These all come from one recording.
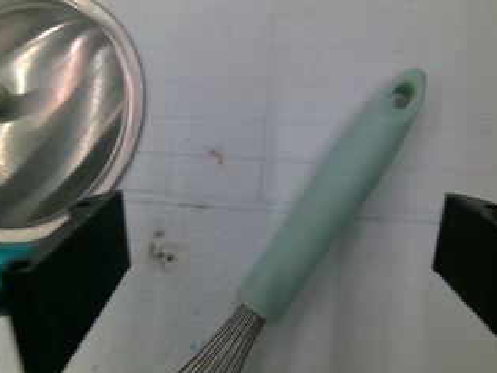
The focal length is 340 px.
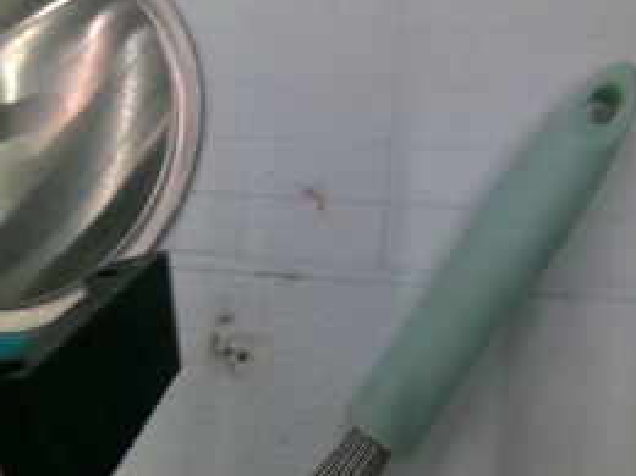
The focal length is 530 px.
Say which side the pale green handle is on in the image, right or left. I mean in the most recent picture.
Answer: Right.
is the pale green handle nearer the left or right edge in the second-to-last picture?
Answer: Right.
